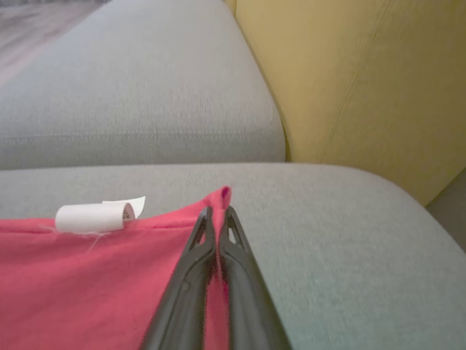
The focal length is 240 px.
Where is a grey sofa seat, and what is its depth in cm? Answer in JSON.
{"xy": [143, 93], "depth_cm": 39.7}
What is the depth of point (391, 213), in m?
0.238
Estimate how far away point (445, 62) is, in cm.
25.8
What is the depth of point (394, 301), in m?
0.170
